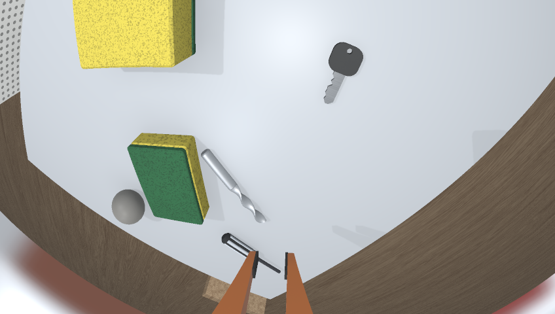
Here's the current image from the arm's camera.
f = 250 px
What distance separates the ball at (128, 207) from the camera? No need to be exact.
Answer:
The camera is 0.25 meters from the ball at (128, 207).
Which is more close to camera, the screwdriver at (242, 248) or the key at (342, 67)?
Answer:
The key, by the look of it.
What's the range from the camera to the sponge at (170, 176)? No need to be exact.
Answer:
Looks like 0.22 meters.
The spot at (455, 140) or the spot at (159, 255): which one is nearer the camera?
Answer:
The spot at (455, 140) is closer to the camera.
Relative to the camera, is the spot at (391, 23) nearer than the spot at (475, 280)? Reply YES or NO.
Answer:
YES
What distance is the spot at (136, 126) from the camera at? No need to be exact.
Answer:
Roughly 0.22 meters from the viewpoint.
What depth would a depth sensor at the camera report for the spot at (455, 40)? No need to be exact.
Answer:
Estimated at 0.15 meters.
